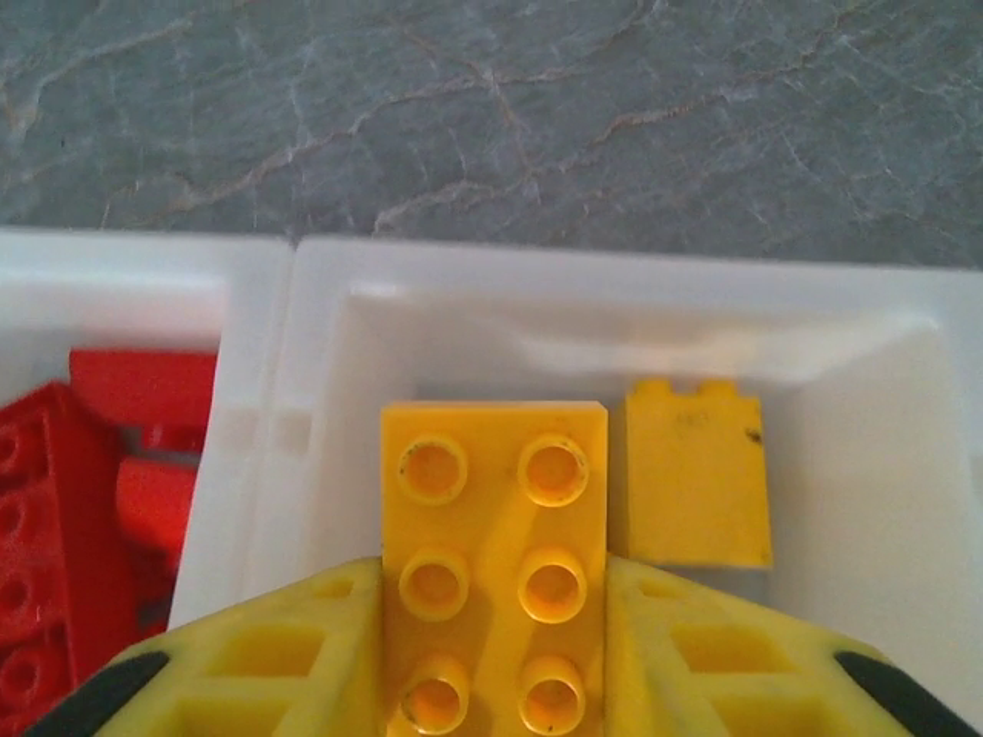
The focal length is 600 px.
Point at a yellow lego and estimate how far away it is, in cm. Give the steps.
Pixel: (492, 530)
Edge pixels: (383, 569), (605, 569)
Size in pixels = 605 - 383 = 222 px
True size ≈ 3.1 cm
Distance from the camera = focal length * true size / size in pixels = 600 * 3.1 / 222 = 8.4 cm
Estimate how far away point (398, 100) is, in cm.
20.6
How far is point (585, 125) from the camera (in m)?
0.200
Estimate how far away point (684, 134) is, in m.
0.198
